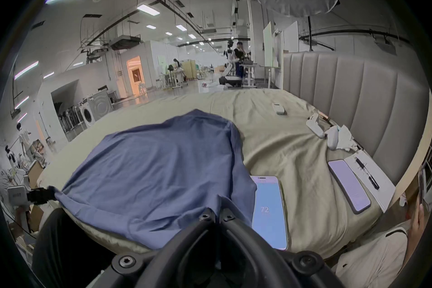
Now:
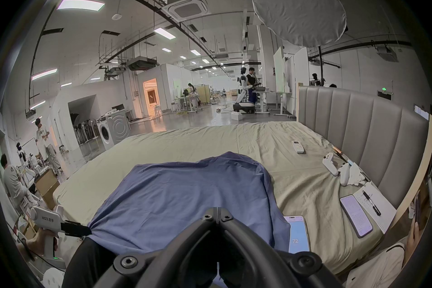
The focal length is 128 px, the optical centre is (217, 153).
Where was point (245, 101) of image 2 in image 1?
[232, 75]
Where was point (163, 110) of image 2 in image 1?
[148, 87]
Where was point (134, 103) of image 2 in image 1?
[118, 83]
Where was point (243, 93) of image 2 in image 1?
[230, 66]
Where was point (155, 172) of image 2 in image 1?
[120, 138]
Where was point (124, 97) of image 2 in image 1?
[107, 78]
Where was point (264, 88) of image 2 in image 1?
[252, 62]
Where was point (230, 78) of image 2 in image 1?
[218, 54]
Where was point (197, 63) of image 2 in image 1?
[183, 39]
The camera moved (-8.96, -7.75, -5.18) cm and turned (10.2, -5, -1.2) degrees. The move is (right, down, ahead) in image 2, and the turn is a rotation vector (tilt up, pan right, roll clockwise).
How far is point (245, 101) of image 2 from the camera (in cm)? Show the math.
Same point in image 1: (232, 75)
Lens distortion: too large to triangulate
Depth by eye ≈ 402.4 cm
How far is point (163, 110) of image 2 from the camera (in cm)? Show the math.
Same point in image 1: (148, 87)
Lens distortion: too large to triangulate
Depth by eye ≈ 676.7 cm
